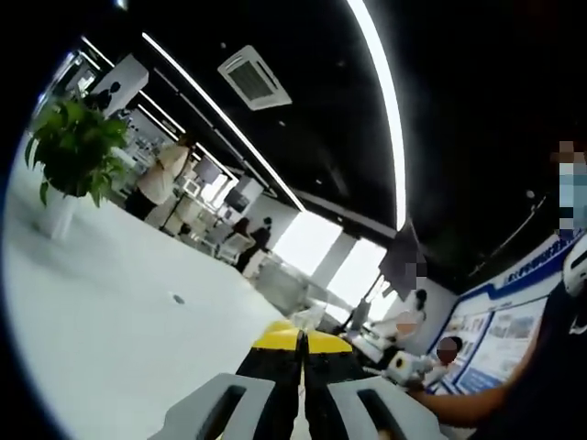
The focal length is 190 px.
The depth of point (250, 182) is 626 centimeters.
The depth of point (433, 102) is 112 centimeters.
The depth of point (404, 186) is 206 centimeters.
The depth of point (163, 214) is 249 centimeters.
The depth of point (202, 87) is 243 centimeters.
